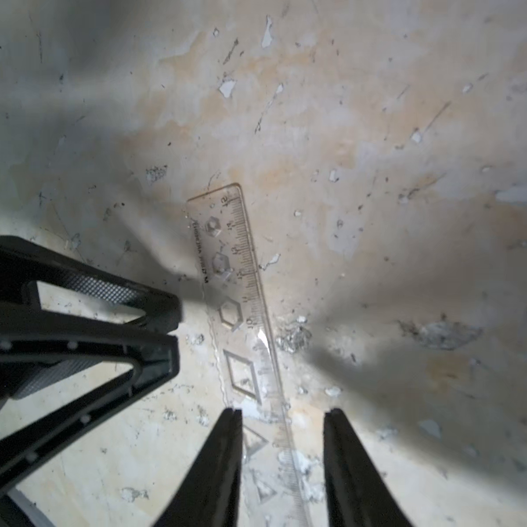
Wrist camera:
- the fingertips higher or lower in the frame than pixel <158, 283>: lower
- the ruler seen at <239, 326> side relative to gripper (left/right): left
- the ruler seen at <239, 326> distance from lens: 0.133 m
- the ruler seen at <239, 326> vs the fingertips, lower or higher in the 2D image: higher
